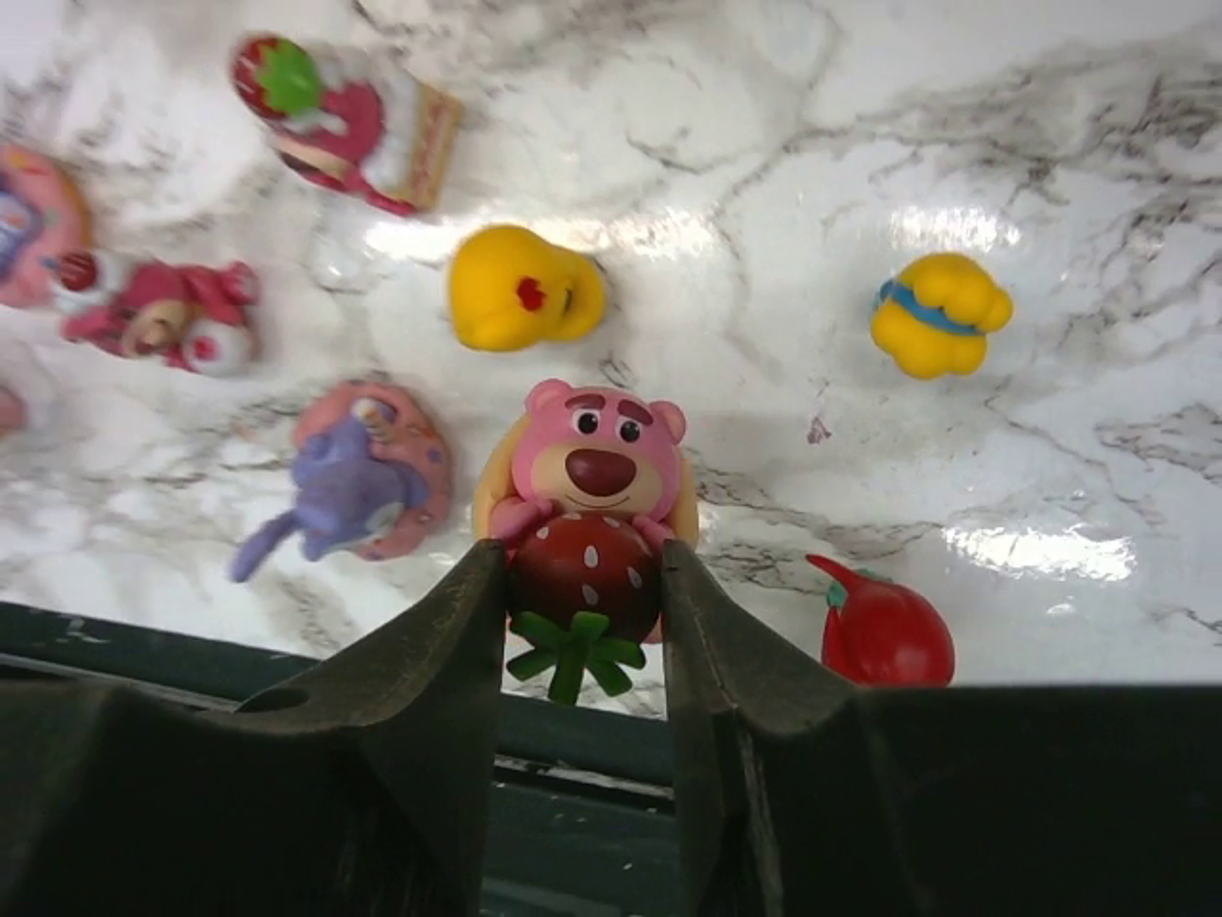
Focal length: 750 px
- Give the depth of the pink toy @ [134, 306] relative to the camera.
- 0.24 m from the camera.
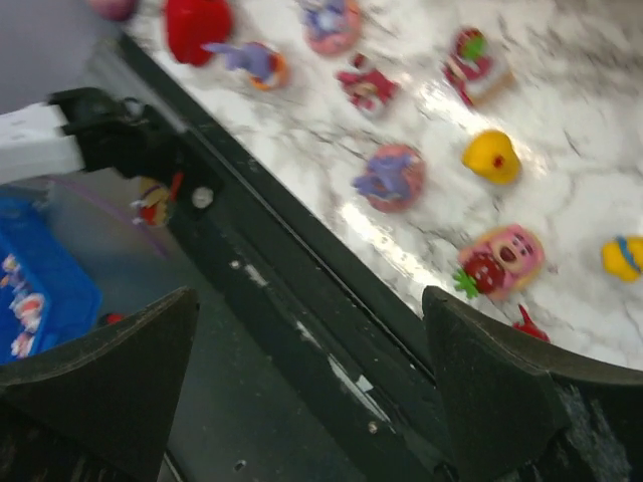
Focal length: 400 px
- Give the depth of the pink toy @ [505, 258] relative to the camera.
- 0.30 m from the camera.
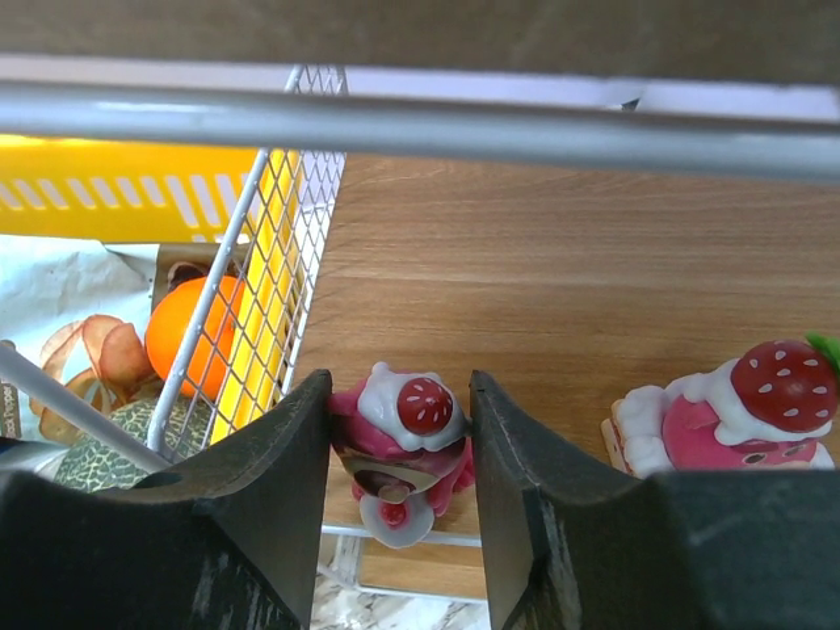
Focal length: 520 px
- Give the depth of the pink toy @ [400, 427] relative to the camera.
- 0.12 m from the camera.
